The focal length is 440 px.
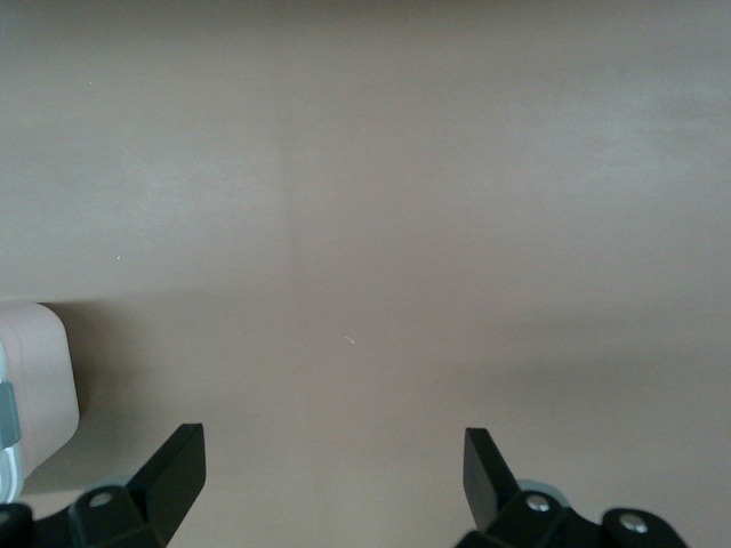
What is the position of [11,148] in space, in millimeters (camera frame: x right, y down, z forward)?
(-453, -161, 556)

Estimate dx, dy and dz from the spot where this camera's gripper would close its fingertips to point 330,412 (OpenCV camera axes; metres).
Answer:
(-0.039, 0.121, 0.420)

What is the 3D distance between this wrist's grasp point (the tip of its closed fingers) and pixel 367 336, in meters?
0.410

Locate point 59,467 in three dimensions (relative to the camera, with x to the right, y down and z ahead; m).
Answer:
(-0.420, 0.261, 0.596)

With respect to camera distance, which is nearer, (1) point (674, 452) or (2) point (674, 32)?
(2) point (674, 32)

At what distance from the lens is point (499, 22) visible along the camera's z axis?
535 mm

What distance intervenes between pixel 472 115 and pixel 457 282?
20.8 centimetres

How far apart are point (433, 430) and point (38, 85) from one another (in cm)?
67.0

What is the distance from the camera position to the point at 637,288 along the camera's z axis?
22.18 inches

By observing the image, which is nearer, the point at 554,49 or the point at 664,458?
the point at 554,49

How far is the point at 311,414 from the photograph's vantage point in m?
0.585

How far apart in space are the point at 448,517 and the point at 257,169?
52.6cm

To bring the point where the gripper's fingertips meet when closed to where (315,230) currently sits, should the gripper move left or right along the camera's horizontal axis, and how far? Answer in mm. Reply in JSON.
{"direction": "left", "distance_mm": 56}

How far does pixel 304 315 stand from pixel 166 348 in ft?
0.619

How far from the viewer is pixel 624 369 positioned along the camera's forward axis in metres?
0.573

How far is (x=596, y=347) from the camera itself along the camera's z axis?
0.571 m

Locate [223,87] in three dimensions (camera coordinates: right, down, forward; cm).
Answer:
(-18.0, -23.5, 54.6)

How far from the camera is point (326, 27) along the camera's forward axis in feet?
1.767

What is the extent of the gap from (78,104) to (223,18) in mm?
212

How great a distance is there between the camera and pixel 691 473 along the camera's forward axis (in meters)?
0.585

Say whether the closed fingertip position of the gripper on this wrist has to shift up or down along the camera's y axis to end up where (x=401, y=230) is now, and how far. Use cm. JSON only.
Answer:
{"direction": "up", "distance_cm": 11.8}

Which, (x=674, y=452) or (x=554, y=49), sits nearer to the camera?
(x=554, y=49)

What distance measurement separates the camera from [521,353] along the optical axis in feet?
1.880

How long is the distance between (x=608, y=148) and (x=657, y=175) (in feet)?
0.233

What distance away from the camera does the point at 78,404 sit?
587 millimetres
